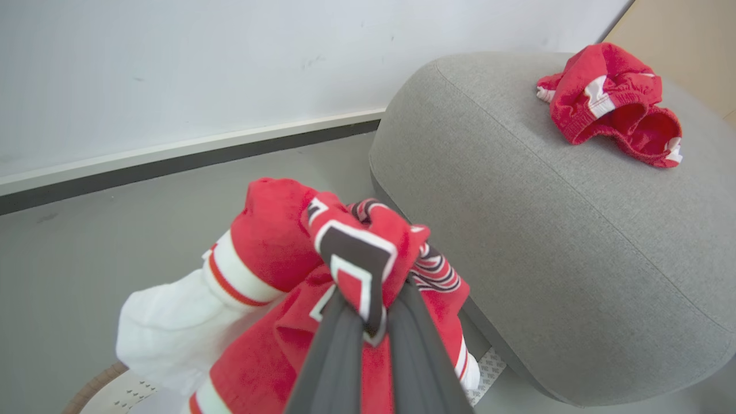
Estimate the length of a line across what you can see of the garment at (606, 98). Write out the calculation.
Physical span ≈ 16.9 cm
Opposite edges: (576, 54), (652, 165)
Apparent span = √((652 - 576)² + (165 - 54)²) = 135 px
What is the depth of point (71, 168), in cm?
42.8
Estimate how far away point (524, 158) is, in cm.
35.2
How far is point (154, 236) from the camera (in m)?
0.478
